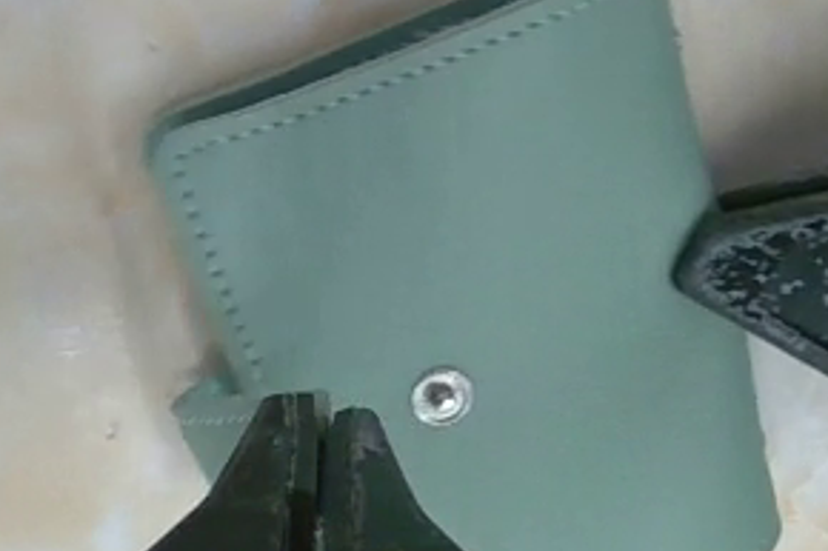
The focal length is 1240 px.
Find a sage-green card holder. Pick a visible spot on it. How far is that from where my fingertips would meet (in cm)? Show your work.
Where the fingertips would meet: at (317, 440), depth: about 14.9 cm
Sage-green card holder: at (435, 195), depth: about 17.5 cm
Ahead = object depth - fingertip depth = 17.5 - 14.9 = 2.6 cm
Right of the fingertips: about 1.7 cm
Down from the fingertips: about -3.1 cm
Straight-line distance = sqrt(ahead^2 + right^2 + down^2) = sqrt(2.6^2 + 1.7^2 + (-3.1)^2) = 4.4 cm
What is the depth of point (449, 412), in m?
0.186
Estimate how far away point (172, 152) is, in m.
0.171
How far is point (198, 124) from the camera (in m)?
0.170
